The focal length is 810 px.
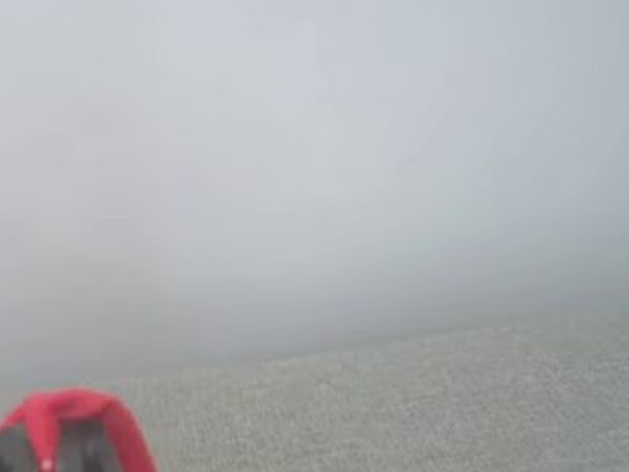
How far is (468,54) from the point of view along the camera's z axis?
402 mm

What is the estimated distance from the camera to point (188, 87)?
0.372 m

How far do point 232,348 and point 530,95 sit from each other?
7.37 inches

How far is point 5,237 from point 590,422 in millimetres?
265

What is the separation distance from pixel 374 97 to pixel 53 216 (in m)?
0.156

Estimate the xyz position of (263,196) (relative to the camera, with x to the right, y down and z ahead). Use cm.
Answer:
(-2.6, -2.0, 41.4)

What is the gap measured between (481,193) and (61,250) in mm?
210

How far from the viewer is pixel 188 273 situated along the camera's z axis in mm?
429

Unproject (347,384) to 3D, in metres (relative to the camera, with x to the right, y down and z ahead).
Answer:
(0.012, 0.054, 0.308)

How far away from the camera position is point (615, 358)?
33.0cm

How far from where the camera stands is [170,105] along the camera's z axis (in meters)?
0.374

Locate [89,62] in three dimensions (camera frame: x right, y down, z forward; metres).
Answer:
(-0.096, -0.075, 0.353)

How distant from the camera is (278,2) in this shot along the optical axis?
1.191 feet

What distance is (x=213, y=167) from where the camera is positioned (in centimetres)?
39.7

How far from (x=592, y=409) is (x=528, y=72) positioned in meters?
0.170

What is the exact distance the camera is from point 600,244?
49.1 cm

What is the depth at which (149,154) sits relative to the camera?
15.13 inches
